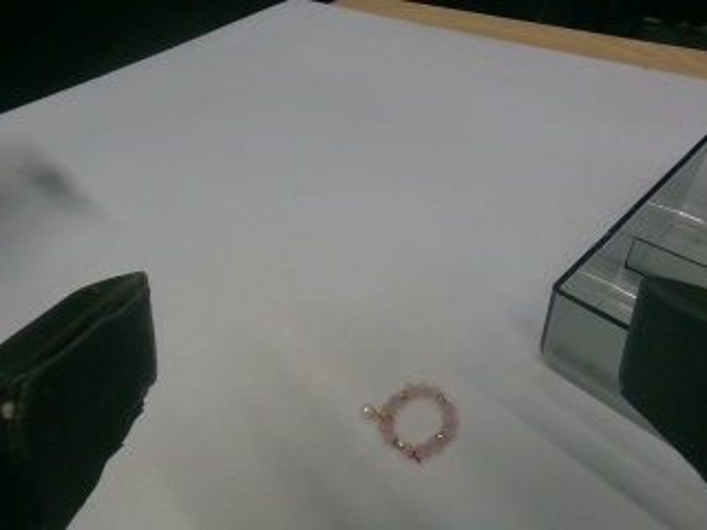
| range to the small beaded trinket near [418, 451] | 0.163 metres |
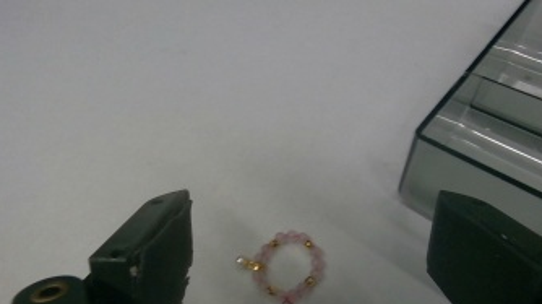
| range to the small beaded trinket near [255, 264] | 0.138 metres |
